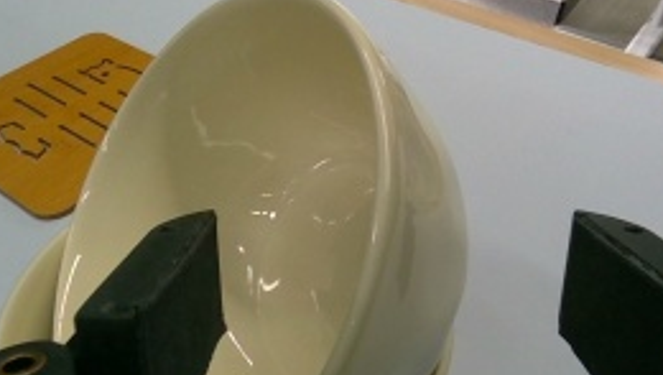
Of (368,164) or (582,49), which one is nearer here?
(368,164)

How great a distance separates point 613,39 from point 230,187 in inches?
75.67

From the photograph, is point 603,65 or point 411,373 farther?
point 603,65

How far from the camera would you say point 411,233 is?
0.10 metres

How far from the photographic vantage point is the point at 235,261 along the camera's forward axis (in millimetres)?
172

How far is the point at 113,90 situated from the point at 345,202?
0.26 m

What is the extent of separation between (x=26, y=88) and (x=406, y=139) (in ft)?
1.15

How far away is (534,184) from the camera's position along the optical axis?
31.1cm

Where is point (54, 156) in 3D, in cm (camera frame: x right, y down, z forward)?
(-15.8, -1.7, 32.0)

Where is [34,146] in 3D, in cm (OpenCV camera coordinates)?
(-17.3, -2.3, 32.6)

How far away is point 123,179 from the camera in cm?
17.3

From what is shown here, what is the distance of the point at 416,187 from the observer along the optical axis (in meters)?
0.10

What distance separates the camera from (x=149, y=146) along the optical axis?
174 millimetres

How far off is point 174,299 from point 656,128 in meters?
0.36

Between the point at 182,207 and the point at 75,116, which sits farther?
the point at 75,116

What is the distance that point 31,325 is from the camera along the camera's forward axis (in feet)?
0.49

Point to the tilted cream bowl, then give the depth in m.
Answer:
(291, 202), 0.168 m

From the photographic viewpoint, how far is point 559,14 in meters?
1.85
